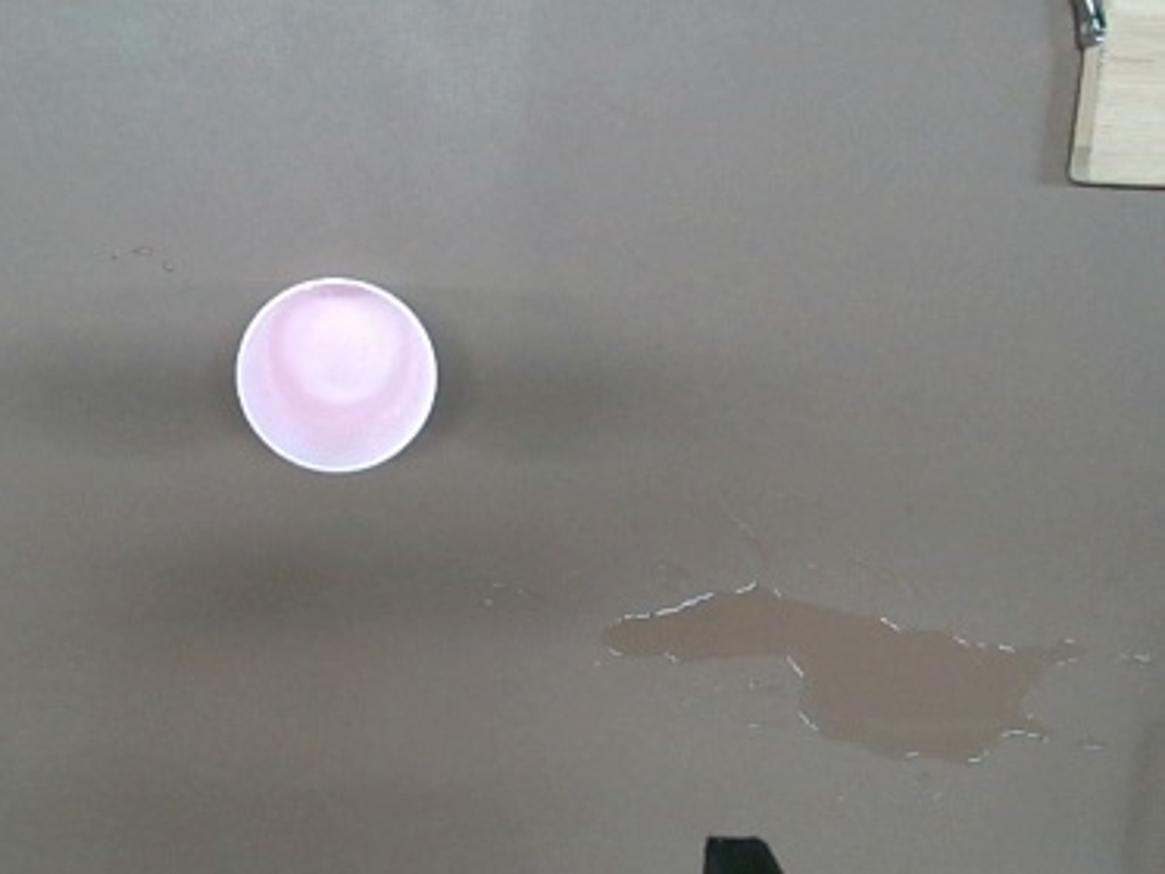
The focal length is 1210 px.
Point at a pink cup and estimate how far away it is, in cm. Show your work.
Location: (338, 369)
Endpoints: (238, 376), (435, 376)
Size in pixels = 435 - 238 = 197 px
Physical size: about 8.4 cm
Distance from the camera = focal length * physical size / size in pixels = 1210 * 8.4 / 197 = 51.6 cm
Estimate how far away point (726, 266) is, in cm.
54.9
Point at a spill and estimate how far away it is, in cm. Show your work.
Location: (894, 691)
Endpoints: (608, 632), (1025, 708)
Size in pixels = sqrt((1025 - 608)^2 + (708 - 632)^2) = 424 px
Physical size: about 21.9 cm
Distance from the camera = focal length * physical size / size in pixels = 1210 * 21.9 / 424 = 62.5 cm
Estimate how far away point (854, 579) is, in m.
0.585
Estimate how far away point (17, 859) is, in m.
0.589
